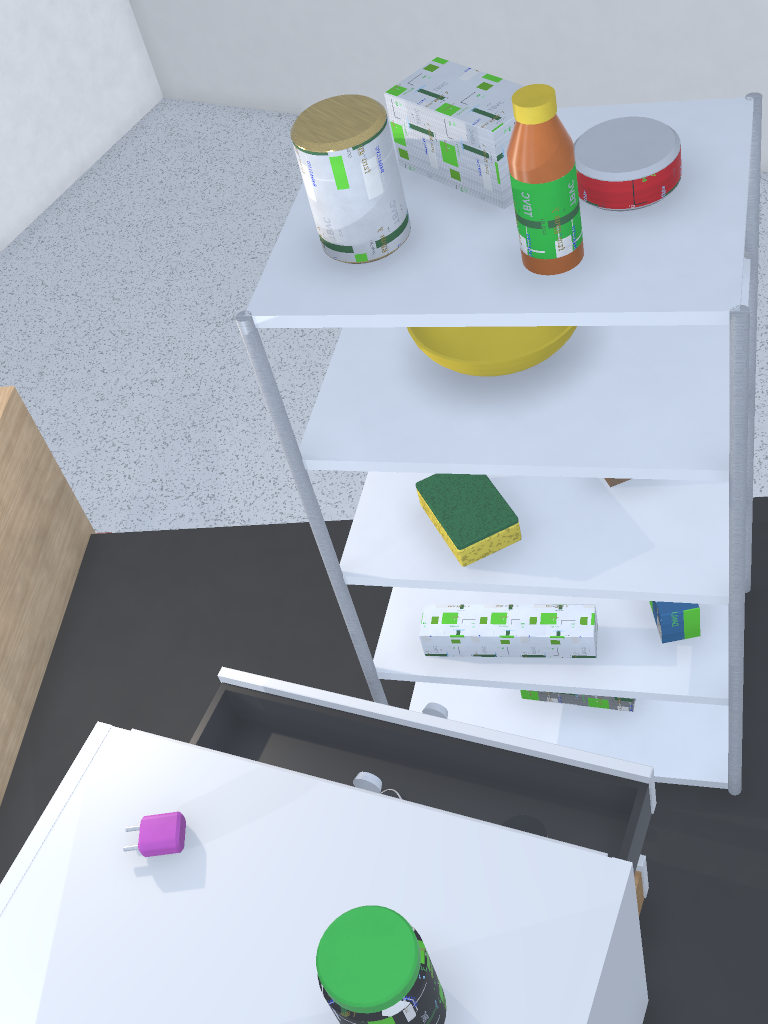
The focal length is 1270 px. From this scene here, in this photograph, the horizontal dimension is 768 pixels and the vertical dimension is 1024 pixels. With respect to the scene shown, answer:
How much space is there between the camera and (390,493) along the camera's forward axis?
4.219 feet

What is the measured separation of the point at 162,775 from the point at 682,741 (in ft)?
1.91

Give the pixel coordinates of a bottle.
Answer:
(544, 184)

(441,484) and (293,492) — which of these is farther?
(293,492)

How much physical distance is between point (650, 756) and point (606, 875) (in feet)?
1.29

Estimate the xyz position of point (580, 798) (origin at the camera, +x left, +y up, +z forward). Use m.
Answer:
(-0.195, -0.284, 1.257)

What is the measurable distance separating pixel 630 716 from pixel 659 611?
0.21 meters

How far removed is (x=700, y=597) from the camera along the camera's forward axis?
1129 mm

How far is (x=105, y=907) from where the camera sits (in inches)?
42.84

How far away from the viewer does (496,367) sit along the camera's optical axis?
3.535 ft

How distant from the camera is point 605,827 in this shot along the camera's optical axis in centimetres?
124.2

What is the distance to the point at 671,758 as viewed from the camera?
4.553 feet

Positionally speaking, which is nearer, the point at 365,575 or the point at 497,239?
the point at 497,239

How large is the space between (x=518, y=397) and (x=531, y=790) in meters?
0.42

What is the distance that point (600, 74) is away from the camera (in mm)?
3521

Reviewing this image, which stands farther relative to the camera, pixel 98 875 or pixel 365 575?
pixel 365 575

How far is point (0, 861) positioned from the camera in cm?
148.3

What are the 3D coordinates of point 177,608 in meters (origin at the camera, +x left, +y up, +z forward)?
(0.276, -0.129, 1.693)

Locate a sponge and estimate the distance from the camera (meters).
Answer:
[468, 514], 1.203 meters
